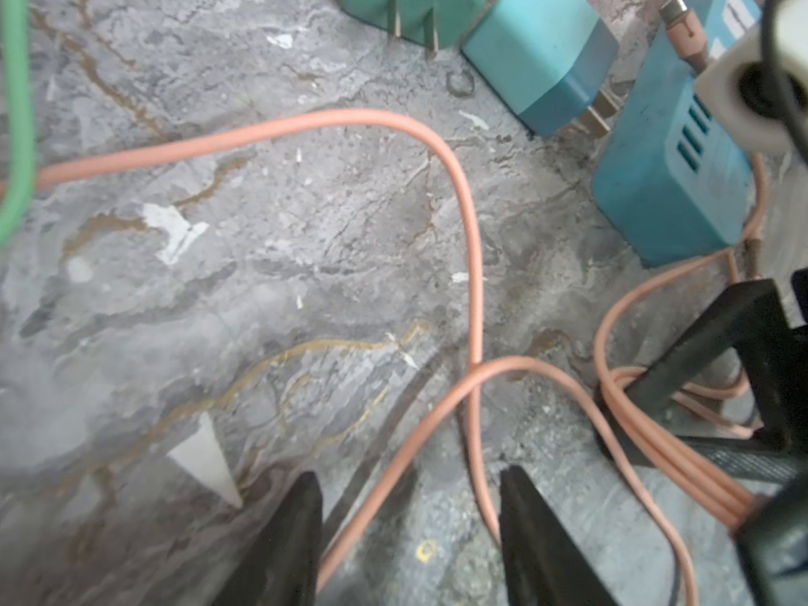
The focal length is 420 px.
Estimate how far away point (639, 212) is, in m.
0.162
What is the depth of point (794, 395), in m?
0.135
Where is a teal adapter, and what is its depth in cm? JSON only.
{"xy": [541, 46], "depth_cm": 13.7}
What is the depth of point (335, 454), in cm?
10.2
